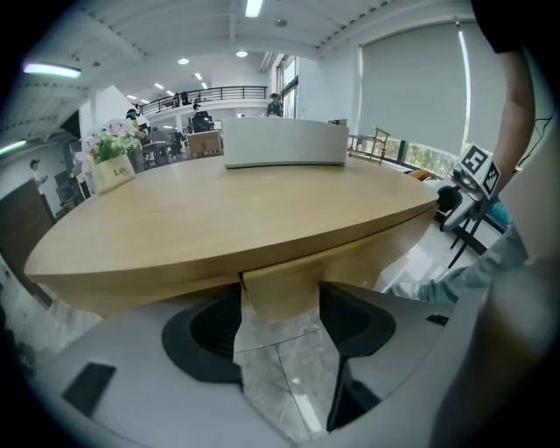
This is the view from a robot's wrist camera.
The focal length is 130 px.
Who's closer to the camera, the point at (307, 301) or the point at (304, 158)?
The point at (307, 301).
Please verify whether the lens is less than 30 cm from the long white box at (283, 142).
Yes.
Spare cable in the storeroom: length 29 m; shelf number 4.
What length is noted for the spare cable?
29 m
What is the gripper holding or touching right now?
The gripper doesn't appear to be holding anything; its jaws are open and empty.
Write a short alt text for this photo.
A fisheye view from a gripper facing a wooden table in a bright, open office.
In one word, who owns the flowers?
Unknown
